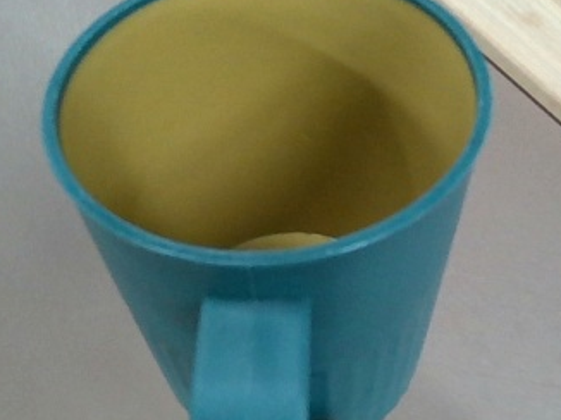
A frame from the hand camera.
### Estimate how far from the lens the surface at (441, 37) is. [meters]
Estimated at 0.133 m.

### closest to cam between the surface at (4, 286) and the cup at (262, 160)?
That's the cup at (262, 160).

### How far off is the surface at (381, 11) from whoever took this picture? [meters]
About 0.142 m from the camera.

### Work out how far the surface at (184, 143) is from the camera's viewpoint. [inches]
Roughly 6.7 in from the viewpoint.

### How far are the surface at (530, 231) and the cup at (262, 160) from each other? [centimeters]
About 24.0 cm.

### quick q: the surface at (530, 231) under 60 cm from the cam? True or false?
True

